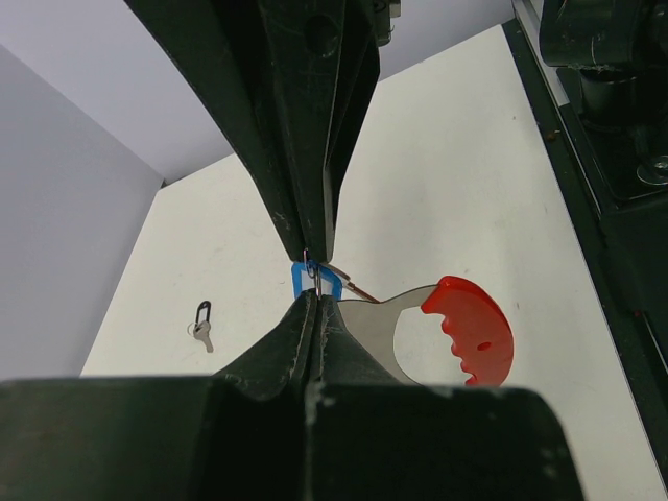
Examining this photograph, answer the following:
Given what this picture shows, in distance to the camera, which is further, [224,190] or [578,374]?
[224,190]

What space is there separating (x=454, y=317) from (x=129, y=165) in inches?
32.94

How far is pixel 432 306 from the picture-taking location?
0.169 metres

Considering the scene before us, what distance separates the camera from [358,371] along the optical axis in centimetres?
8.0

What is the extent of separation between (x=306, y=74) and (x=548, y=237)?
0.321 m

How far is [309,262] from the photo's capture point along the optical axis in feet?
0.479

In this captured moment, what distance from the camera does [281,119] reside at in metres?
0.113

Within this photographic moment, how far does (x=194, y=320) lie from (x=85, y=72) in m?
0.499

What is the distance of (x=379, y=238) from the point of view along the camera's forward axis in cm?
45.7

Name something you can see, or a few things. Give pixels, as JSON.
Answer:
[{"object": "blue-tagged key", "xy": [309, 281]}]

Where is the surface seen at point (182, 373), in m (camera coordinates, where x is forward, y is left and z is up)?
(0.511, 0.187, -0.148)

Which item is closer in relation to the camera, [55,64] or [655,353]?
[655,353]

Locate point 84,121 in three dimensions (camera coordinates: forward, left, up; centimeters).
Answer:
(76.7, 46.8, 25.2)

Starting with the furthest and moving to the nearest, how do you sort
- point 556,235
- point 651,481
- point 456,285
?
point 556,235
point 651,481
point 456,285

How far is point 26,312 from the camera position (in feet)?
1.993

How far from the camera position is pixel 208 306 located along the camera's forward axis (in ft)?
1.819

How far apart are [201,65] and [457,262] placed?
12.97 inches

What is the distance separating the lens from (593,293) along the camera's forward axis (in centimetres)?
31.1
